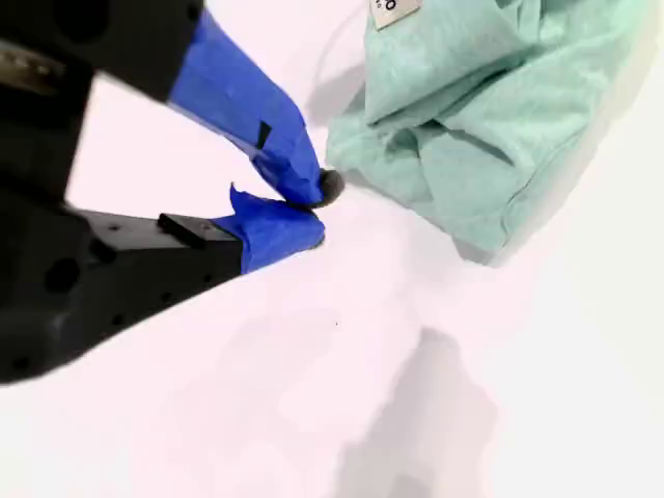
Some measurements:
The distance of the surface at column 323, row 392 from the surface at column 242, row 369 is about 2.0 inches.
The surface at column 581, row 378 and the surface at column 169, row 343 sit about 8.0 inches from each other.
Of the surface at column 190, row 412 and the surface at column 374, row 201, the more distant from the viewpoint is the surface at column 190, row 412.
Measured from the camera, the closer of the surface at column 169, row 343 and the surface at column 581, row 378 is the surface at column 581, row 378.
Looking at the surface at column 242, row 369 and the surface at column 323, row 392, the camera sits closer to the surface at column 323, row 392.
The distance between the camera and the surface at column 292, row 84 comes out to 8.7 inches.
